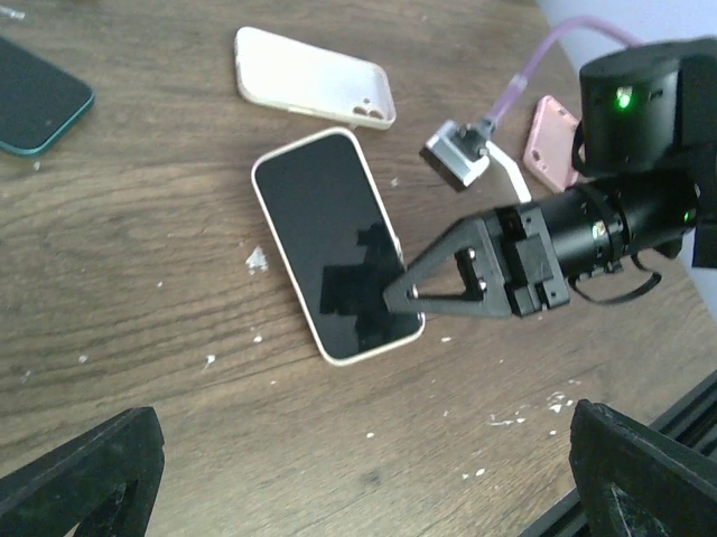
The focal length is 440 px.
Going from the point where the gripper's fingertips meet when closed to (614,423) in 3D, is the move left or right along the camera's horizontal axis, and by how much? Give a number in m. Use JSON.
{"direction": "right", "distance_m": 0.045}

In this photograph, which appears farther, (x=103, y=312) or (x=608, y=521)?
(x=103, y=312)

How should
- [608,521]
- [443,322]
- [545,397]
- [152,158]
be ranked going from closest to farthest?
[608,521], [152,158], [443,322], [545,397]

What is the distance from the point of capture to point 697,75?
0.216m

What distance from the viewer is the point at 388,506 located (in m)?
0.292

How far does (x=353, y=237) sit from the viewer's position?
1.028ft

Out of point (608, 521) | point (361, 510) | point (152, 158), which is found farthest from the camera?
point (152, 158)

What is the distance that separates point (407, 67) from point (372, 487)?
424 mm

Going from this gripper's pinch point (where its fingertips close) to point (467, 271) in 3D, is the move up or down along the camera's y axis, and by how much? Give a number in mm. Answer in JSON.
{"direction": "up", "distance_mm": 35}

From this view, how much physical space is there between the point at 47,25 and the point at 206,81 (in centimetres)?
10.8

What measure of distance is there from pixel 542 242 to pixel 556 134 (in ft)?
1.321

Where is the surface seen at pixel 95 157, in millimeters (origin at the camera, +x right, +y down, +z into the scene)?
(-177, -76, 287)

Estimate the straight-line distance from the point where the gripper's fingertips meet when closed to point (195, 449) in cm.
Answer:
19.6

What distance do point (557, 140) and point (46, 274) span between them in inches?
22.74

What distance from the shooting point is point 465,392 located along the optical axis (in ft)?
1.173

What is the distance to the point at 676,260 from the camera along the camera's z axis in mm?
621

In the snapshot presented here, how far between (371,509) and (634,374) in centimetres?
34.9

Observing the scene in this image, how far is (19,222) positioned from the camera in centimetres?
25.2

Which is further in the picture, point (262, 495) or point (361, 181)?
point (361, 181)

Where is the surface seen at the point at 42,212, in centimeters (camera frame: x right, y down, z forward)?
(-19.2, -3.6, 26.0)

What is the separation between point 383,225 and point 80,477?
26.5cm

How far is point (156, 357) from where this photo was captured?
0.851 feet

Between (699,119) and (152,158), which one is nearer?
(699,119)

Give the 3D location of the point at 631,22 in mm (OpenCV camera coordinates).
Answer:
(417, -388, 674)

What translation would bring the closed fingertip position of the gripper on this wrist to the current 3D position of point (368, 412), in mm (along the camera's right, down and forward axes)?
(3, 64, 215)

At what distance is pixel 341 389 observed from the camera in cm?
30.7

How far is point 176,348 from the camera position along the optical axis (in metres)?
0.267
